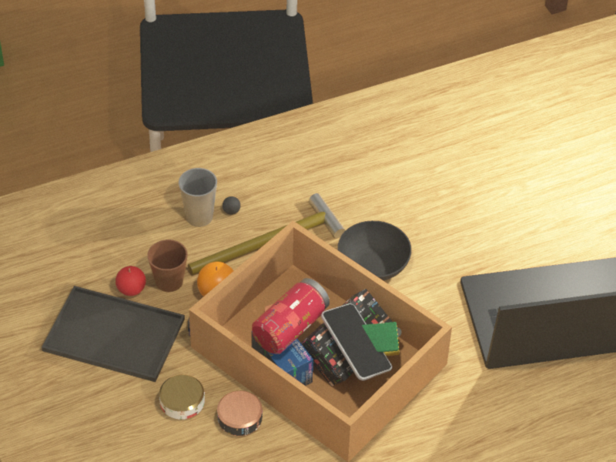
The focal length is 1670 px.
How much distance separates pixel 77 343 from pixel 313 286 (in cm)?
48.4

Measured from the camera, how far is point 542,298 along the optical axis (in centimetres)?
335.2

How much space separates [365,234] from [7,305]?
73.7 cm

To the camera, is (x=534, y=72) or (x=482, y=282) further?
(x=534, y=72)

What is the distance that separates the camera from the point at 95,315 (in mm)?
3315

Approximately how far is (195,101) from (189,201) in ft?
3.063

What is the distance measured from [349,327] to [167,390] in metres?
0.363

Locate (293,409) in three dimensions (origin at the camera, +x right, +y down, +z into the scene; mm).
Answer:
(-27, 333, 3128)

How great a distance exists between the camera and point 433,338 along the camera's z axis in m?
3.146

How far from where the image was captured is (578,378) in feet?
10.628

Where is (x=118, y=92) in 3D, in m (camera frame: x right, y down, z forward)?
(-0.561, -0.412, 4.966)

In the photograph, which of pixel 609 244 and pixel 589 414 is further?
pixel 609 244

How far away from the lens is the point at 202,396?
315.7 cm

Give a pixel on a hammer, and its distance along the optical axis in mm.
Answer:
(262, 239), 3423 mm

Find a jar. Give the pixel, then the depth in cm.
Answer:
[290, 316], 313.1 cm

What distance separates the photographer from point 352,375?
10.601ft

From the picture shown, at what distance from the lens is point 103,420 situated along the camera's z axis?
3156 millimetres

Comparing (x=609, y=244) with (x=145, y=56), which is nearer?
(x=609, y=244)

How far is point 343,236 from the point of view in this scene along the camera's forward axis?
340.2 cm
